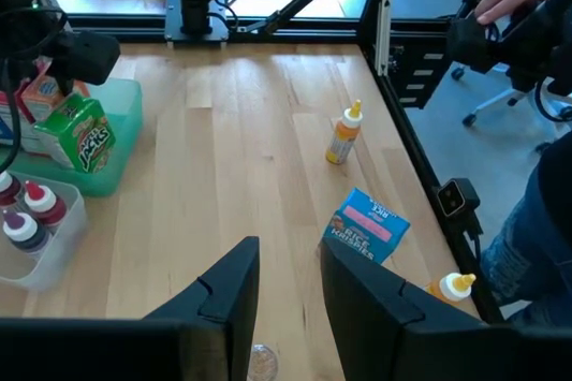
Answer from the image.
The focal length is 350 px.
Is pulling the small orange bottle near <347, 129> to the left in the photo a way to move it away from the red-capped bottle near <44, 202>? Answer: No
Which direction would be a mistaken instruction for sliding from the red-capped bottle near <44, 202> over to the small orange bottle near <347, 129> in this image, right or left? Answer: Left
